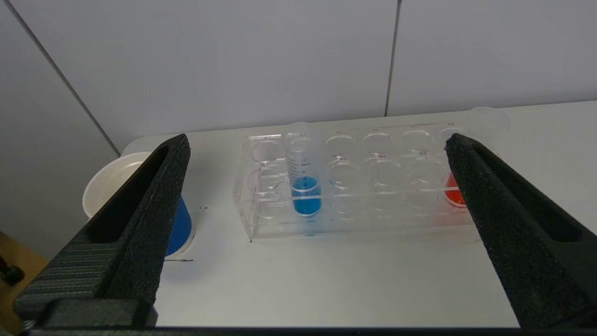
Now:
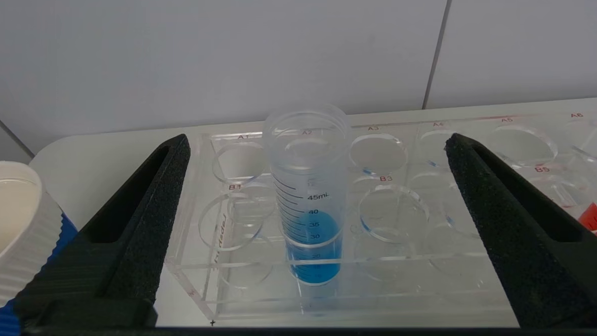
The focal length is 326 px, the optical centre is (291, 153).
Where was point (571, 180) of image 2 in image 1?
hidden
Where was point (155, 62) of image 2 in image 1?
[205, 88]
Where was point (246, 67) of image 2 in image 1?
[264, 90]
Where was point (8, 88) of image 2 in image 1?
[108, 106]
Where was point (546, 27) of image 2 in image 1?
[459, 63]
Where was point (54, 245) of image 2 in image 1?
hidden
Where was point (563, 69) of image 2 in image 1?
[477, 88]
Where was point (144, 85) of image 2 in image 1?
[197, 102]
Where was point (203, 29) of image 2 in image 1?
[238, 68]
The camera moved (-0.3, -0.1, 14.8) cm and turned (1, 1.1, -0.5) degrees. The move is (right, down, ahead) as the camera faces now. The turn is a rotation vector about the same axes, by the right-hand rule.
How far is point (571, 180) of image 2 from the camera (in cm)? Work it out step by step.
Match in image 1: hidden, so can't triangulate
Estimated depth ≈ 22.7 cm
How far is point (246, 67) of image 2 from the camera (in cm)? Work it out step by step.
Match in image 1: (264, 90)
Lens distortion: small
With the camera's turn undone = (264, 90) rotated by (-1, -1.1, 0.5) degrees = (258, 96)
Disparity in y = 96 - 67 = 29 px
Pixels from centre = 96 - 153 = -57 px
Depth = (focal length · move down - pixels from centre · move ahead) / disparity = (326 · (-0.1) - (-57) · 14.8) / 29 = (-32.6 - (-843.6)) / 29 = 811 / 29 = 28.0 cm
